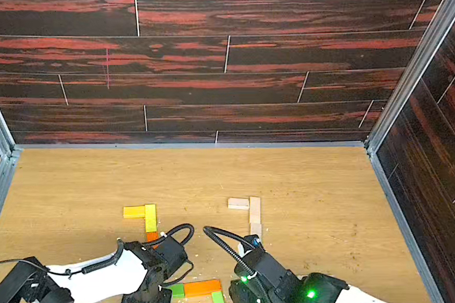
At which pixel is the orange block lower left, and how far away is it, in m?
(206, 287), 0.902 m
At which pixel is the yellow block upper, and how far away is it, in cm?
(150, 226), 101.8 cm
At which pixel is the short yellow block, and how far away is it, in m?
(129, 213), 1.040 m
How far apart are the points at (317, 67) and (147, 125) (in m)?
0.512
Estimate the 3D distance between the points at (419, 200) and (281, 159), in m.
0.382
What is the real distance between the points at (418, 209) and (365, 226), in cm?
15.5
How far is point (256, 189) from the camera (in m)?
1.113
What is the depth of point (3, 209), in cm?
108.0
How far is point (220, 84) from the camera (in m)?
1.057
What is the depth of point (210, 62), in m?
0.996
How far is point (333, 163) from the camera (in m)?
1.181
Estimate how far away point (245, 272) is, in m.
0.614
